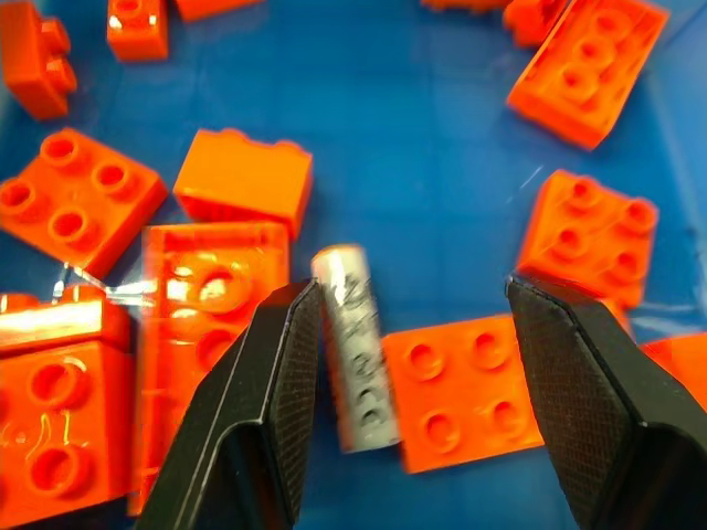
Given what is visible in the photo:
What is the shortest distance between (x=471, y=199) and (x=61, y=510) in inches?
4.81

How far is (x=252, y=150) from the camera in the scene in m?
0.11

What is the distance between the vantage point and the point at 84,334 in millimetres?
89

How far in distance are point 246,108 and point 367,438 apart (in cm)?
10.3

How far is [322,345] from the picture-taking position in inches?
4.24

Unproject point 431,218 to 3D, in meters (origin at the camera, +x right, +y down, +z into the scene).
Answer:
(0.024, -0.014, 0.126)

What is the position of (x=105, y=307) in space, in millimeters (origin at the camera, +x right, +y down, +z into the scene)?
(-52, 9, 93)

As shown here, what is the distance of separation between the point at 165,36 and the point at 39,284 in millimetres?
87

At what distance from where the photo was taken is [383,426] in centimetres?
9.6

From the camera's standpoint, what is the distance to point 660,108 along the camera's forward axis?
150 millimetres

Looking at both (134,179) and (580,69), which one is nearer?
(134,179)

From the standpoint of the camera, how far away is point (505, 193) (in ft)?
0.44

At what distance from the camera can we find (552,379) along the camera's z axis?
7.9cm

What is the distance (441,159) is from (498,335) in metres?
0.06

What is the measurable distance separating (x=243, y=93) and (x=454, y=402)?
0.364 ft

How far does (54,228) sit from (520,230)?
4.88 inches

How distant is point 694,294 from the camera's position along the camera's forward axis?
125mm

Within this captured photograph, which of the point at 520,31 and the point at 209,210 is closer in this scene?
the point at 209,210

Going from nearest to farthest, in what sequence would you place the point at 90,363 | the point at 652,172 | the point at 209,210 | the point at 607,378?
1. the point at 607,378
2. the point at 90,363
3. the point at 209,210
4. the point at 652,172

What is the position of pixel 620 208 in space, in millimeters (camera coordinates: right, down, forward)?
(78, -16, 123)

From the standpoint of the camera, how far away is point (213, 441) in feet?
0.19

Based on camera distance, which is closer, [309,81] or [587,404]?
[587,404]

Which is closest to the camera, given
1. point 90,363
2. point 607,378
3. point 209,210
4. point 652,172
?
point 607,378
